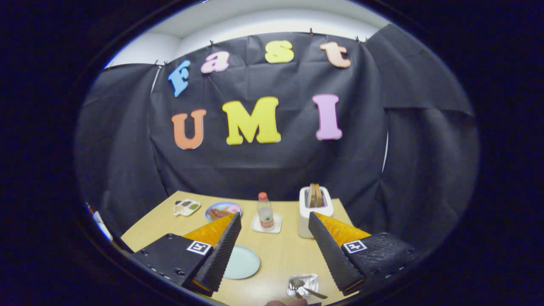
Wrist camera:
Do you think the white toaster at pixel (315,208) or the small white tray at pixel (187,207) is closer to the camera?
The white toaster is closest.
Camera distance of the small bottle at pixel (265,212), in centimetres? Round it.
Its depth is about 47 cm.
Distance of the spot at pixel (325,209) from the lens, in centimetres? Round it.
About 41 cm.
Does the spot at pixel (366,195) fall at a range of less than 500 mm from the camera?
No.
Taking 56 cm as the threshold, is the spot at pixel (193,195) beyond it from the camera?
Yes.
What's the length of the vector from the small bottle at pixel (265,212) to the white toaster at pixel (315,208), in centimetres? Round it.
Around 18 cm, point to point.
